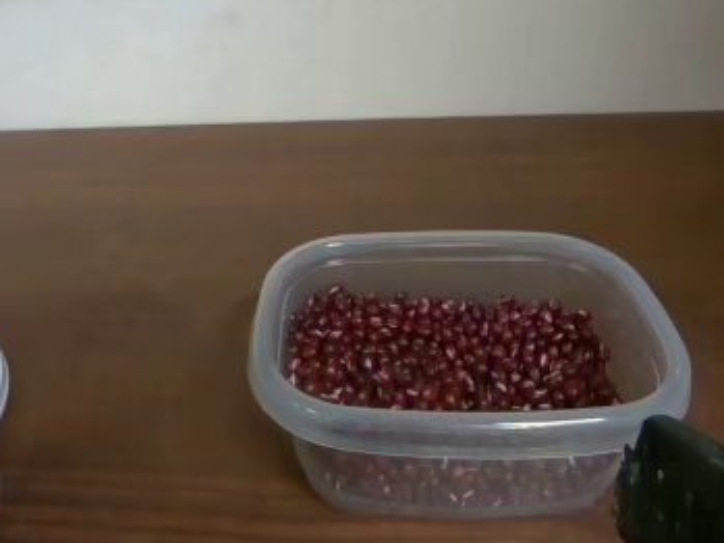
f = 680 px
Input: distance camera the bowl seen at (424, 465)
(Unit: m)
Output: 0.24 metres.
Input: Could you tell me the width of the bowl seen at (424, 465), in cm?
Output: 15 centimetres.
